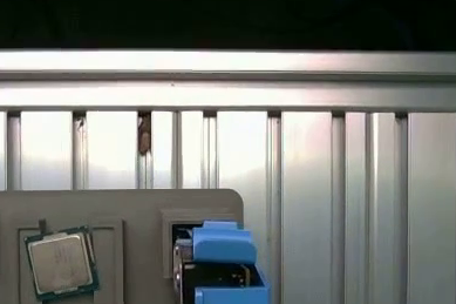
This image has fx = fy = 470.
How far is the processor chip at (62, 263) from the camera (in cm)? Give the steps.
True span ≈ 3.6 cm
Endpoints: (56, 232), (68, 295)
Span in the image = √((68 − 56)² + (295 − 232)²) = 64 px
Depth = focal length × true span ÷ span in the image = 470 × 3.6 ÷ 64 = 26.4 cm
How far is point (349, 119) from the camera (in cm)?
28.7
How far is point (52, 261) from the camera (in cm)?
26.4
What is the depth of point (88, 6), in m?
1.04
